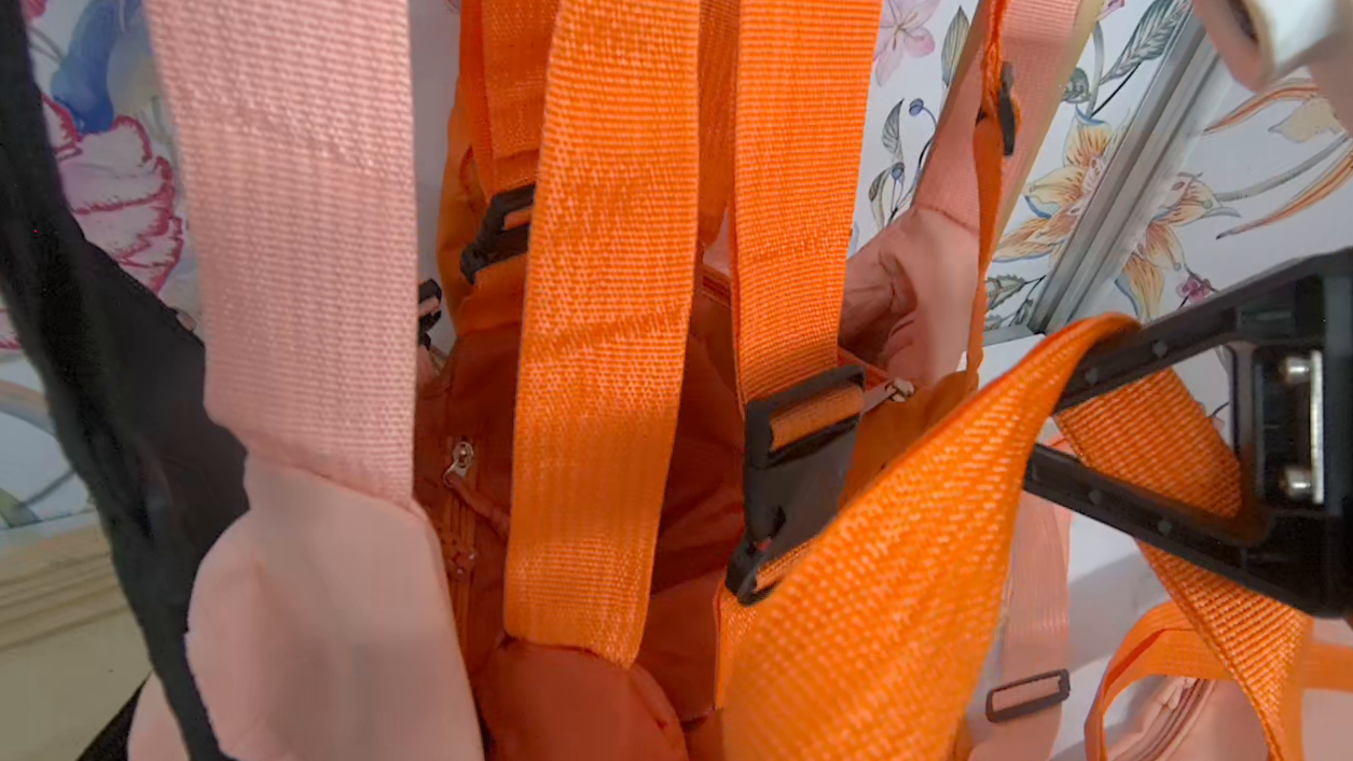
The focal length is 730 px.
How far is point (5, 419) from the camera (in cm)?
37.0
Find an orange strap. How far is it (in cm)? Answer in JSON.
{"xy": [616, 218], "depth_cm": 13.9}
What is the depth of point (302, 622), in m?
0.148
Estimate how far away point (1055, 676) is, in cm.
41.1
